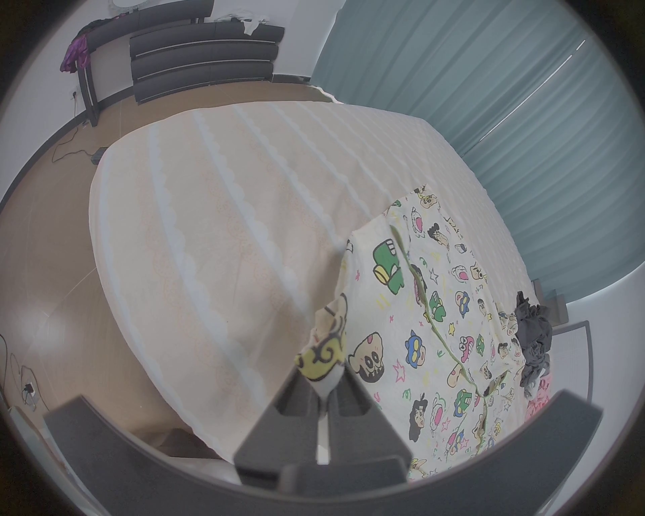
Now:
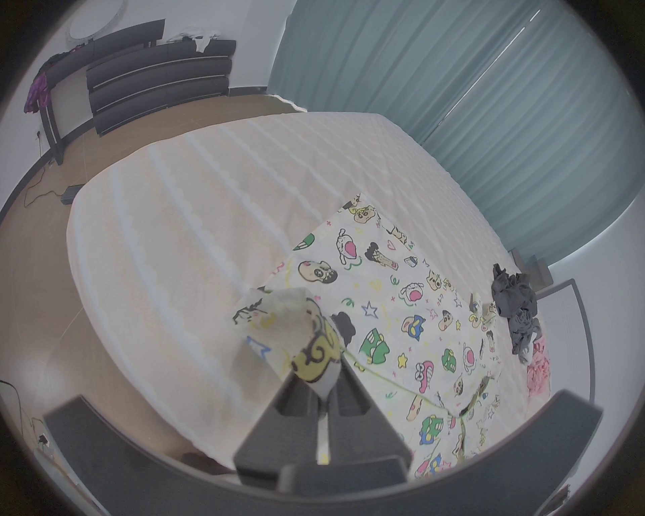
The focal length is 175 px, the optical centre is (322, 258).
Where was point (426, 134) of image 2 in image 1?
[467, 147]
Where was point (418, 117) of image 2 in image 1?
[461, 128]
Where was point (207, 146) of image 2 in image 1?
[255, 120]
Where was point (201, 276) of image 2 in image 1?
[237, 251]
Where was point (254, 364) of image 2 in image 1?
[284, 359]
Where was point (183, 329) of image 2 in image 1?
[208, 307]
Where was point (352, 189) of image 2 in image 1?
[399, 188]
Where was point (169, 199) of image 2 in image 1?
[211, 164]
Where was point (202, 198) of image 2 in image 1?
[247, 168]
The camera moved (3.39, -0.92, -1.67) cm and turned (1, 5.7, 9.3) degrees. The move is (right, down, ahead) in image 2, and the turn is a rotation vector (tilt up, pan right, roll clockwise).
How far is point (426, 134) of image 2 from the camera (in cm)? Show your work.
Same point in image 1: (467, 147)
Lens distortion: too large to triangulate
Depth by eye ≈ 103.4 cm
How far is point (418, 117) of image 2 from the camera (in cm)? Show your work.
Same point in image 1: (461, 128)
Lens distortion: too large to triangulate
Depth by eye ≈ 98.2 cm
